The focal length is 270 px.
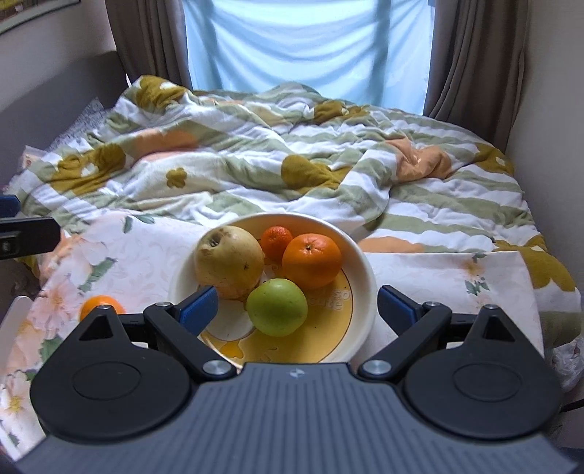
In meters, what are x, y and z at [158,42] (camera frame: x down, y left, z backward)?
(-0.960, 0.720, -1.059)

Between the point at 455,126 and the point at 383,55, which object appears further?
the point at 383,55

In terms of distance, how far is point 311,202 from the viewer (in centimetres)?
56.6

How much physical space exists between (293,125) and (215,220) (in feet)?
1.733

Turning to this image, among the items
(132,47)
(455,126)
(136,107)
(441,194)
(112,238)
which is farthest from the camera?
(132,47)

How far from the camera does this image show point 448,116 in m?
1.077

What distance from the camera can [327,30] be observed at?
1086 mm

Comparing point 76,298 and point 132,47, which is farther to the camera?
point 132,47

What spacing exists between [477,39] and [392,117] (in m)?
0.572

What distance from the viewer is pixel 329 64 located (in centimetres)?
120.8

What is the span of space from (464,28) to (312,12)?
722 mm

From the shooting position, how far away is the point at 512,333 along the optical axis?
6.1cm

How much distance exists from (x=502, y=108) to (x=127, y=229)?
1.403 meters

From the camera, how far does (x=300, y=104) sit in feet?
3.232

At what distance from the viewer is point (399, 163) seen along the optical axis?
0.704m

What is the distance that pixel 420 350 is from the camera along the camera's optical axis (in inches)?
2.53

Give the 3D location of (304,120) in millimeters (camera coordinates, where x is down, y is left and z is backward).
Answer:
(-392, -35, -977)

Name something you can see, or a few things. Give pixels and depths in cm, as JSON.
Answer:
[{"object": "small mandarin", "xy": [276, 242], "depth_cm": 28.4}, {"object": "floral cloth", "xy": [120, 255], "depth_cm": 31.4}, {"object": "yellow-brown pear", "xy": [228, 261], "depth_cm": 23.6}, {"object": "white bowl", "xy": [360, 263], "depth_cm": 26.3}, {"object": "green apple", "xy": [277, 307], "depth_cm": 21.3}]
